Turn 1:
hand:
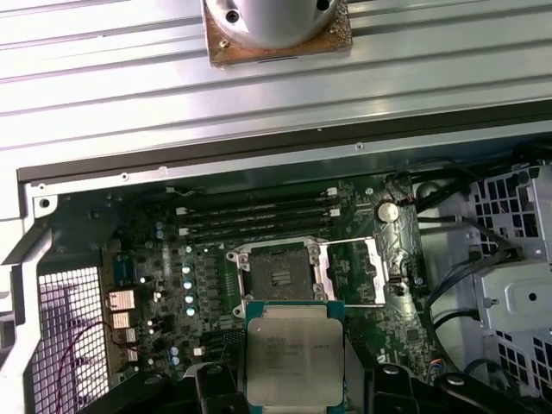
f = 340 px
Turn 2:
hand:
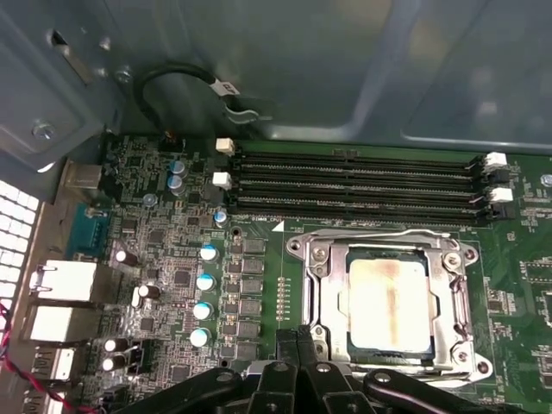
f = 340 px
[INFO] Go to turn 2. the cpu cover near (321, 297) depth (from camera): 17.0 centimetres
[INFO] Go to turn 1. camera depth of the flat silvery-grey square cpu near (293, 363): 15.0 centimetres
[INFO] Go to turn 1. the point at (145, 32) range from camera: 38.4 centimetres
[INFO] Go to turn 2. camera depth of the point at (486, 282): 17.9 centimetres
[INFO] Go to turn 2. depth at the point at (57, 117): 13.0 centimetres
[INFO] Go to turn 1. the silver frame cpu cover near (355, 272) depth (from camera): 33.9 centimetres
